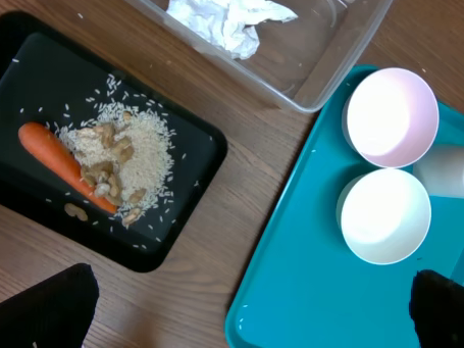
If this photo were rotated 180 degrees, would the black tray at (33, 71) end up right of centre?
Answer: yes
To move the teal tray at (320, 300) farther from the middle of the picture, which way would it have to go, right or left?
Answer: right
